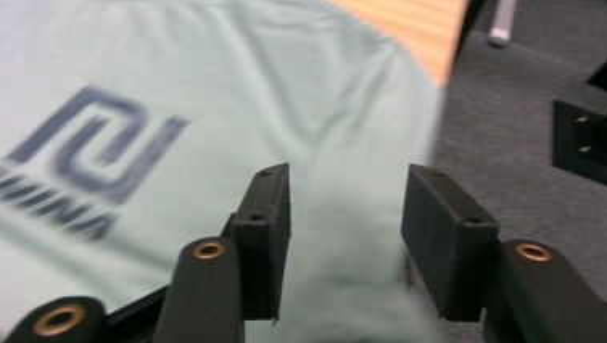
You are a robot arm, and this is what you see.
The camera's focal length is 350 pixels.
What's the camera's distance to the fabric at pixel (x=173, y=82)?
It's 0.210 metres away.
What's the depth to pixel (x=498, y=185)?
Roughly 0.998 metres from the viewpoint.
what is distance of pixel (x=416, y=153) to the camera
Close to 0.196 metres.
depth of pixel (x=251, y=292)
It's 0.077 metres away.
Give me the difference in range between pixel (x=594, y=94) and pixel (x=150, y=282), the first being farther.
Depth difference is 1.096 metres.
